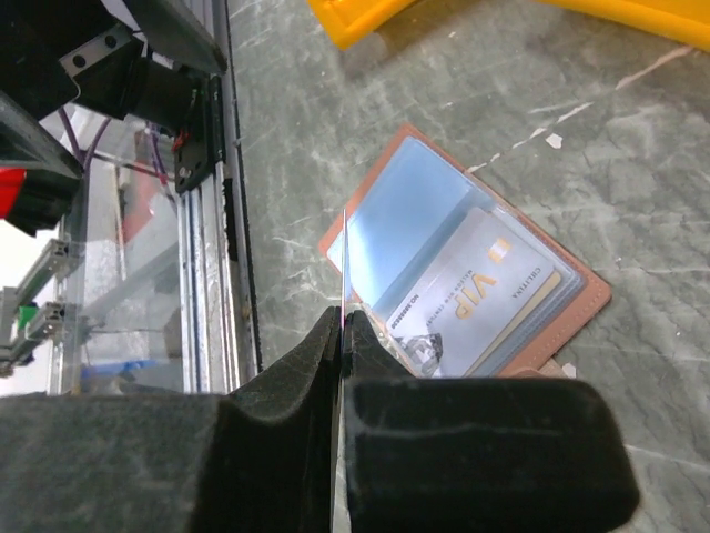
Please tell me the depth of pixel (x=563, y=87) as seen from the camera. 21.8 cm
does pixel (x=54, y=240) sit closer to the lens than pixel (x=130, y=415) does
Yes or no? No
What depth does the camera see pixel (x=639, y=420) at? 17.5 cm
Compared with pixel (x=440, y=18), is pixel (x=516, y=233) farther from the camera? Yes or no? No
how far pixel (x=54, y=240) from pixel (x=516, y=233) 84.3 cm
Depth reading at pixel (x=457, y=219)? 23.4 cm
